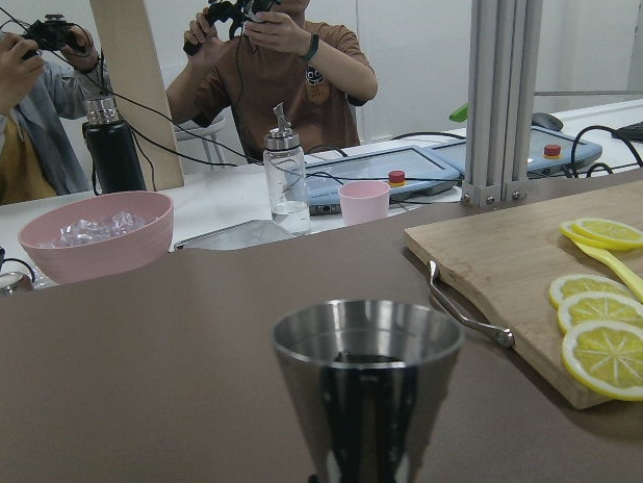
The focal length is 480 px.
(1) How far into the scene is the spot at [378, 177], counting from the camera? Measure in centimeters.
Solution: 90.8 cm or so.
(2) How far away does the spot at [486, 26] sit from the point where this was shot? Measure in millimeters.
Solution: That's 452 mm.
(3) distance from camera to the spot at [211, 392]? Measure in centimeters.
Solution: The camera is 31.7 cm from the spot at [211, 392].
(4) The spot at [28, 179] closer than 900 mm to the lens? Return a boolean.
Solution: False
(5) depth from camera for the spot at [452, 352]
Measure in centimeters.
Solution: About 14.4 cm from the camera.
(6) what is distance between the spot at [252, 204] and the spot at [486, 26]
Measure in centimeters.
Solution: It's about 56.9 cm.
